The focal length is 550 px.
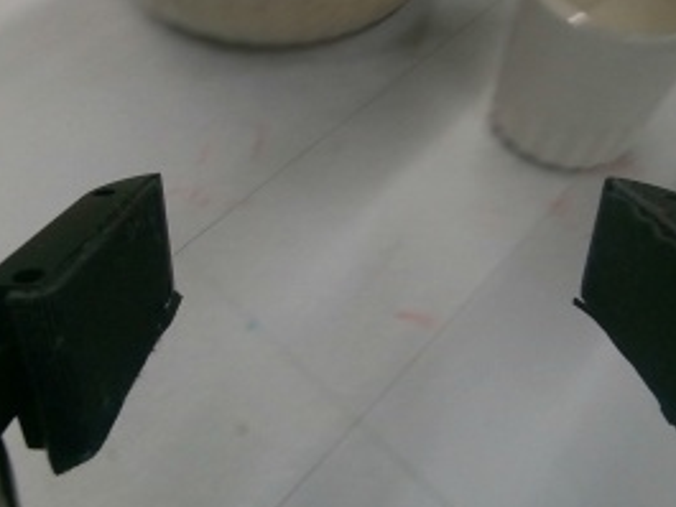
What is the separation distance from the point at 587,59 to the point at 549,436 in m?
0.121

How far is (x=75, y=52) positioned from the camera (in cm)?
26.2

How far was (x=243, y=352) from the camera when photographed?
0.609 feet

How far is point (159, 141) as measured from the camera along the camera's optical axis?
0.233 meters

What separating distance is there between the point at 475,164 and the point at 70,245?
0.181m

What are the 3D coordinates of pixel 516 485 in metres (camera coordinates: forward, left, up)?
(0.164, -0.053, -0.069)

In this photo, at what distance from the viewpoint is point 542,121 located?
207mm

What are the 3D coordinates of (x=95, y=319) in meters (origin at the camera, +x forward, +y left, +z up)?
(0.077, 0.034, -0.009)

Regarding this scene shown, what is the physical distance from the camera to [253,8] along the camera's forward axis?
229 millimetres

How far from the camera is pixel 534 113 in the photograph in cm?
20.7

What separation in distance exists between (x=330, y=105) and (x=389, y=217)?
0.063 m

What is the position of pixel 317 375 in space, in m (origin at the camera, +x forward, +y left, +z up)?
(0.182, 0.007, -0.040)

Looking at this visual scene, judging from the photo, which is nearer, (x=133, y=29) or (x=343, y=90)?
(x=343, y=90)

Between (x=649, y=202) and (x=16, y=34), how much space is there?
11.54 inches

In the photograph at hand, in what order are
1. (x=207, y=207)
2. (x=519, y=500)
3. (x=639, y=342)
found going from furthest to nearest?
(x=207, y=207), (x=519, y=500), (x=639, y=342)

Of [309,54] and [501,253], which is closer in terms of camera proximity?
[501,253]

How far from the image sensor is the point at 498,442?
0.170 meters

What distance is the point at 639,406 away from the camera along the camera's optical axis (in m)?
0.175

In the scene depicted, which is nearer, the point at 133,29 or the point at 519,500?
the point at 519,500

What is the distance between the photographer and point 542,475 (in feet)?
0.542

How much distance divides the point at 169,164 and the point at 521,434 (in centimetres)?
16.7

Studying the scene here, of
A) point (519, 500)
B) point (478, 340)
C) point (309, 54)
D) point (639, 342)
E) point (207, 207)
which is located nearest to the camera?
point (639, 342)

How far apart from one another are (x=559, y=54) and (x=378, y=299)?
10.2 cm
